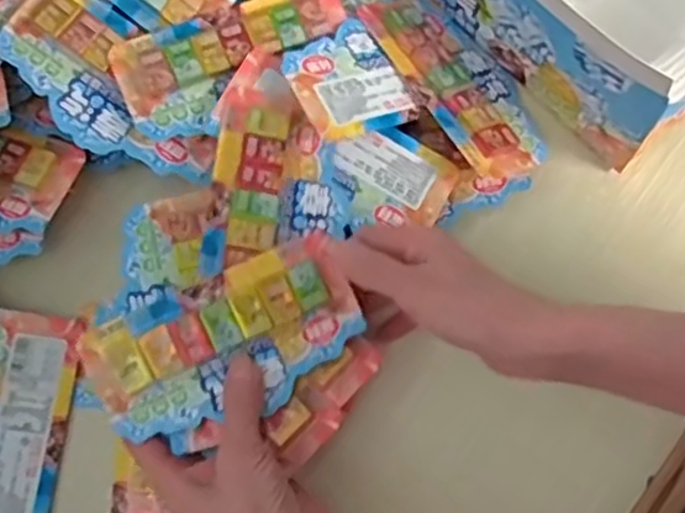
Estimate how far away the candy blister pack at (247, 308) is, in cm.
42.0
